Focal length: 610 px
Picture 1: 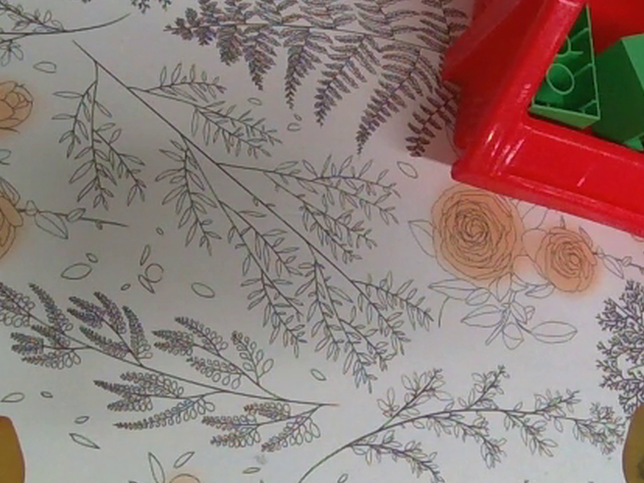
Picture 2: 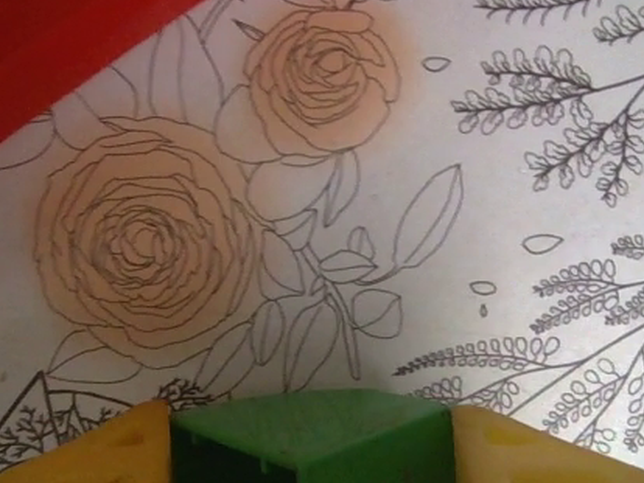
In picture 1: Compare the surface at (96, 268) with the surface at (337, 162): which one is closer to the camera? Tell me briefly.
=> The nearer one is the surface at (96, 268).
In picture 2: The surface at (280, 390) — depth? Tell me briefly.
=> About 4 in from the camera.
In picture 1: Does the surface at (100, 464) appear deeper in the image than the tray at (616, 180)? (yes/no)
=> no
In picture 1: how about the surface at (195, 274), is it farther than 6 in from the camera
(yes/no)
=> yes
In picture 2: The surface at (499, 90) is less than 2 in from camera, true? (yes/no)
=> no
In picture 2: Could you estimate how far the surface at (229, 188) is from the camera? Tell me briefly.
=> I'd say 4 in.
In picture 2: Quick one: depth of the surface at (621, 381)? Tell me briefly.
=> 4 in, roughly.
